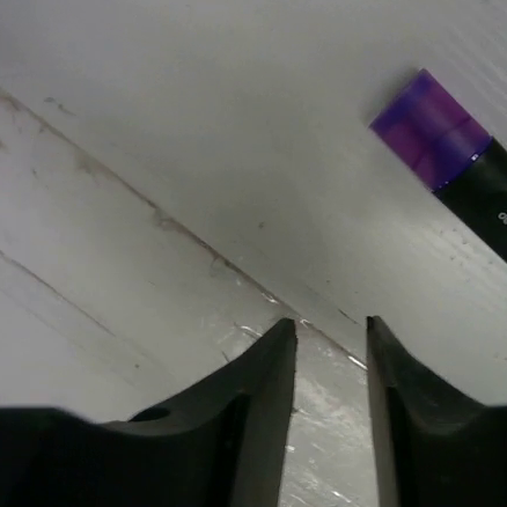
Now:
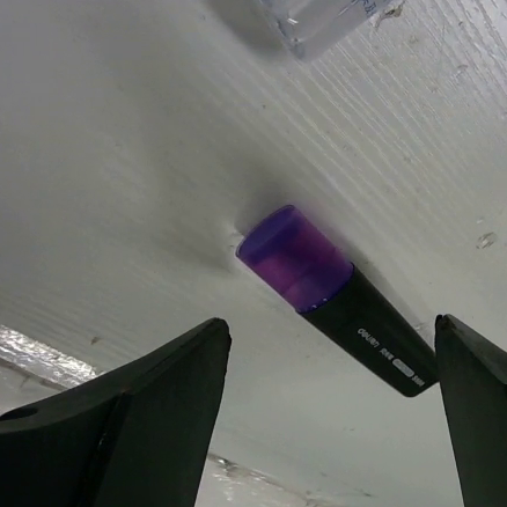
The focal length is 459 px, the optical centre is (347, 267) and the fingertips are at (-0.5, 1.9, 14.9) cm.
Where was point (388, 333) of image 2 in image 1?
out of view
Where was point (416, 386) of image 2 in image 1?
out of view
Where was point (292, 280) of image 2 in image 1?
[420, 150]
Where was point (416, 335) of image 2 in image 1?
out of view
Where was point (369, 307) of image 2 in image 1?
out of view
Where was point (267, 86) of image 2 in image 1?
out of view
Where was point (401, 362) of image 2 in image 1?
out of view
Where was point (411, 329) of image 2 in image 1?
out of view
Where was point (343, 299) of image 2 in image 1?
[477, 174]
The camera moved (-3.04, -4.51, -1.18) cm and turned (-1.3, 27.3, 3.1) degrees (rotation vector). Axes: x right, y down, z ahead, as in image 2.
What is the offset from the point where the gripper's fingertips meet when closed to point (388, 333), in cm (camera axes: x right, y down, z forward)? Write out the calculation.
Match in image 1: out of view, so can't triangulate
Depth by eye ≈ 17.7 cm
Right of the camera = (x - centre x) × depth / focal length = (388 - 347) × 17.7 / 459 = 1.6 cm
Down from the camera = (y - centre y) × depth / focal length = (333 - 267) × 17.7 / 459 = 2.5 cm
Offset = (right, down, depth) - fingertips = (1.6, 2.5, 17.7) - (-0.5, 1.9, 14.9) = (2.1, 0.6, 2.8) cm
If I closed now, would that point be between the fingertips? no
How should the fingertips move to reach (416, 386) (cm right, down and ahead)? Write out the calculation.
Match in image 1: out of view, so can't triangulate
Depth by eye ≈ 19.7 cm
Right of the camera = (x - centre x) × depth / focal length = (416 - 347) × 19.7 / 459 = 3.0 cm
Down from the camera = (y - centre y) × depth / focal length = (386 - 267) × 19.7 / 459 = 5.1 cm
Offset = (right, down, depth) - fingertips = (3.0, 5.1, 19.7) - (-0.5, 1.9, 14.9) = (3.5, 3.2, 4.8) cm
If I closed now, would that point be between the fingertips? no
